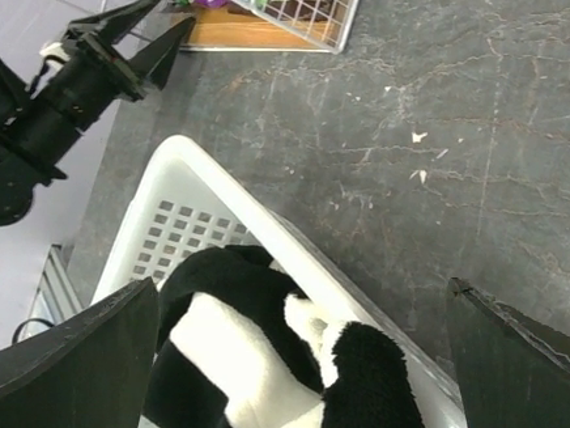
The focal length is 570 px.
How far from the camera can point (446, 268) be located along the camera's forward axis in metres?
0.305

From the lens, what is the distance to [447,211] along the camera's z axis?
1.023 ft

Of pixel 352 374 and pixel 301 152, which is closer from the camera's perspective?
pixel 352 374

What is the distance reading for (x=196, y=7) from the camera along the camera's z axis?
0.561 m

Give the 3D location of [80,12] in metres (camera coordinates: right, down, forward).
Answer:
(-0.266, -0.263, 0.752)

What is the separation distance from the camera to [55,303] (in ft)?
2.593

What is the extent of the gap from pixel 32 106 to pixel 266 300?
0.371m

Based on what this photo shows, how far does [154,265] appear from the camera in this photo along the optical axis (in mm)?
397

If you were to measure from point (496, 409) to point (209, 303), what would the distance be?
0.676 feet

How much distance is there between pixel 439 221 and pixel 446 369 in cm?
8.1

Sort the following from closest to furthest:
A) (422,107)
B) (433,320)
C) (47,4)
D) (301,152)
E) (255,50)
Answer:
1. (433,320)
2. (422,107)
3. (301,152)
4. (255,50)
5. (47,4)

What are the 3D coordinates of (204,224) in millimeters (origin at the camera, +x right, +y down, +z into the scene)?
(-55, 7, 395)

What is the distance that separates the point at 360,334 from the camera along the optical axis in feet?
0.611

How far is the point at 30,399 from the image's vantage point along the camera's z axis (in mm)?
81

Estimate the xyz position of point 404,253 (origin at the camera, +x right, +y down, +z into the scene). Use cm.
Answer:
(7.1, 2.3, 33.0)

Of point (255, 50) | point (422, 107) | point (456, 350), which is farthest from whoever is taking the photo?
point (255, 50)

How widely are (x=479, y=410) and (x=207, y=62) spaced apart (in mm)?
505

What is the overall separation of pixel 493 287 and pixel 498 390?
0.188 m

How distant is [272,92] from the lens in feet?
1.537

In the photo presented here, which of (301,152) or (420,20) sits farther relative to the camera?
(301,152)

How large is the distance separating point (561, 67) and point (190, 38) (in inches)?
15.71

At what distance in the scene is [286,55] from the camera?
46.1 centimetres

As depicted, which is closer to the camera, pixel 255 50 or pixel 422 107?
pixel 422 107
